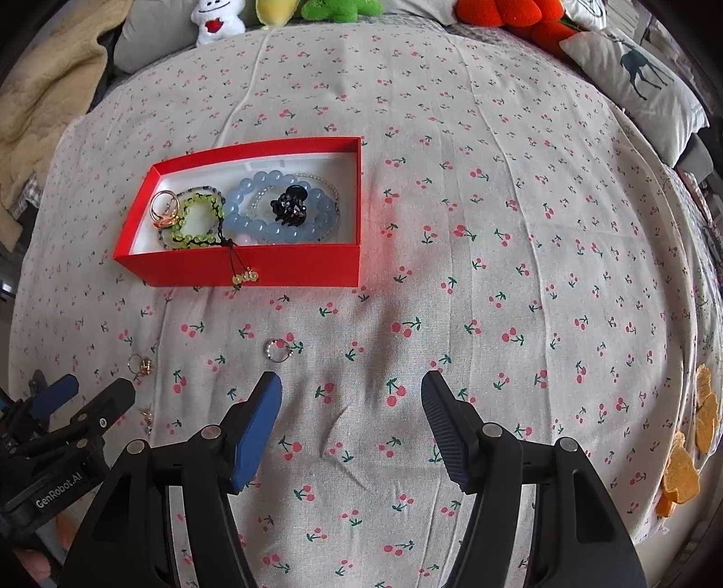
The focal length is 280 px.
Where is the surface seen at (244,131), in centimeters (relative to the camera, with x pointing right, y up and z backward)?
(-11.7, 18.5, -23.7)

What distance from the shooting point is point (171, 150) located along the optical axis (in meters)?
0.237

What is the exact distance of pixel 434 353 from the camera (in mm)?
171

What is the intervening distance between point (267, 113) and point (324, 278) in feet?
0.700

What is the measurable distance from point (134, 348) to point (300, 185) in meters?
0.188

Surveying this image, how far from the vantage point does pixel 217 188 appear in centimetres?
18.2

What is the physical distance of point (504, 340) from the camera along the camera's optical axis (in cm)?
17.0

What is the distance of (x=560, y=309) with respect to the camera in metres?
0.176

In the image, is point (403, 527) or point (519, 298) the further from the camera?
point (519, 298)

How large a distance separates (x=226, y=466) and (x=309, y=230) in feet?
0.446

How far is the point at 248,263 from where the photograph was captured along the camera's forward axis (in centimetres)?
15.8

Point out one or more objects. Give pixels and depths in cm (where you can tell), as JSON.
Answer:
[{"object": "silver ring", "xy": [279, 350]}, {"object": "red box", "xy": [294, 271], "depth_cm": 16.9}, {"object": "small gold ring", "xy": [141, 364]}, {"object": "deer-print pillow", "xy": [633, 76]}, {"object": "green bead bracelet", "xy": [198, 220]}, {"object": "beige blanket", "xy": [40, 104]}]

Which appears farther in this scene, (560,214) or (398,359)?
(560,214)

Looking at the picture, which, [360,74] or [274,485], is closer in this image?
[274,485]

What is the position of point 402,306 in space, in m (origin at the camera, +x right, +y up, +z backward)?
(0.033, -0.001, -0.180)

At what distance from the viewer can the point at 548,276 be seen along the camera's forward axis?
184 millimetres

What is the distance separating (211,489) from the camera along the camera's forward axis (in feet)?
0.167

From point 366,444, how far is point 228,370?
0.104m
